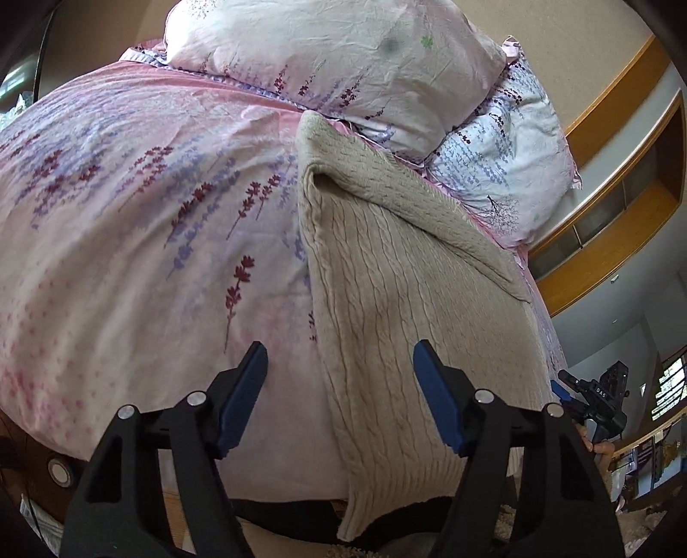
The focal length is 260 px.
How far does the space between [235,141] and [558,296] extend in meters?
2.03

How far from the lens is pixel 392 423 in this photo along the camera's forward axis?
0.13 metres

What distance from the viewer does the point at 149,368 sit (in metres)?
0.09

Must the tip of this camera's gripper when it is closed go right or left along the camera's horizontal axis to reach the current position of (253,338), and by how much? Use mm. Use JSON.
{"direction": "left", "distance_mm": 44}

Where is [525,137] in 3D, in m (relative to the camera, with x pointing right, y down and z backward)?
(0.398, -0.310, -0.408)

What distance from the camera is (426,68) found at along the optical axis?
28.9 centimetres

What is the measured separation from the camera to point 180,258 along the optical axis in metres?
0.12

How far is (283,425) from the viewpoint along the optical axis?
0.11 meters

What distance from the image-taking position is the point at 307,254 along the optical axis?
0.559ft

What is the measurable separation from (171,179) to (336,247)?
0.13 metres

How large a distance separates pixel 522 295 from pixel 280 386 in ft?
1.56

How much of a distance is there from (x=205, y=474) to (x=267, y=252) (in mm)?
135

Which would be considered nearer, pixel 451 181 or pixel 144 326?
pixel 144 326

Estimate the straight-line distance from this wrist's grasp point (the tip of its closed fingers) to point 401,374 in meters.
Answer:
0.05

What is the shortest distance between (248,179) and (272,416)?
0.565 ft

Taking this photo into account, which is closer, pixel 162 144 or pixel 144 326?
pixel 144 326

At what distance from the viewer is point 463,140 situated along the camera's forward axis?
1.364ft

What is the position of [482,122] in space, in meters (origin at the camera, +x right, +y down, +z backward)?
(0.272, -0.306, -0.393)

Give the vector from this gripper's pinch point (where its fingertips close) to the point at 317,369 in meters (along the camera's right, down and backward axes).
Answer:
(-0.013, 0.013, -0.006)

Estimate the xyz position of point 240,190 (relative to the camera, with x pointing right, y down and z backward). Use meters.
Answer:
(-0.076, -0.067, -0.179)

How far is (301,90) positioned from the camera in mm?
305

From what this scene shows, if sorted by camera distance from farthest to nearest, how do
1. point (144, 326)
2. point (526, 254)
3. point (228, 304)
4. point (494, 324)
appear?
1. point (526, 254)
2. point (494, 324)
3. point (228, 304)
4. point (144, 326)

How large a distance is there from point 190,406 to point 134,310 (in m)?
0.06

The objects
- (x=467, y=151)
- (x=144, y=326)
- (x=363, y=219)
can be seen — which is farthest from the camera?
(x=467, y=151)

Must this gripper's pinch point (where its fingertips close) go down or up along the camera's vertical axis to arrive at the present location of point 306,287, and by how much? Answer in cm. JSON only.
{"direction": "up", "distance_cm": 3.0}

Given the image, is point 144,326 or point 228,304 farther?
point 228,304

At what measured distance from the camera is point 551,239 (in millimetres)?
803
